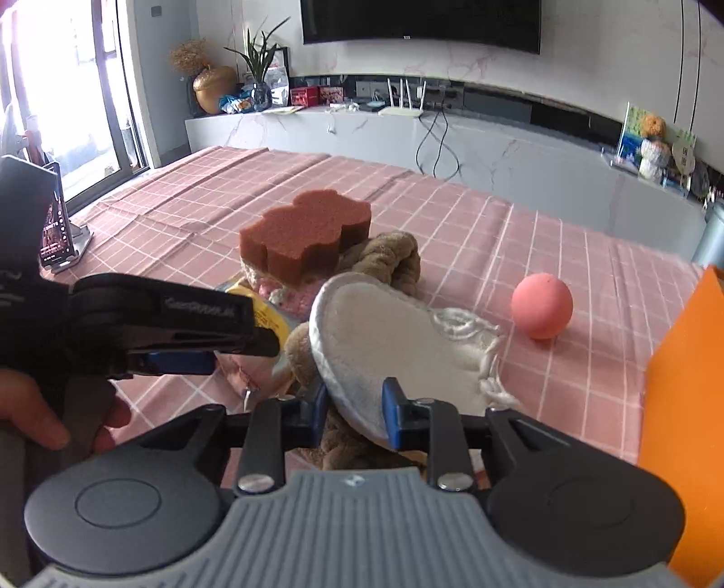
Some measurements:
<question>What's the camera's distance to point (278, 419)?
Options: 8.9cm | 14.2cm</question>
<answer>8.9cm</answer>
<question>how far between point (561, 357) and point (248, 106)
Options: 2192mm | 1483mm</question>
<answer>2192mm</answer>
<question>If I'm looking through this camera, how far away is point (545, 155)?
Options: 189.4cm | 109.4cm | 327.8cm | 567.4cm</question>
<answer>109.4cm</answer>
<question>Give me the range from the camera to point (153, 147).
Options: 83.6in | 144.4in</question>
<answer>83.6in</answer>
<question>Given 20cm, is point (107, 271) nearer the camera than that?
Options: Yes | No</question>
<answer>No</answer>
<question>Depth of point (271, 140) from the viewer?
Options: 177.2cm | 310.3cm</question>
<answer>177.2cm</answer>
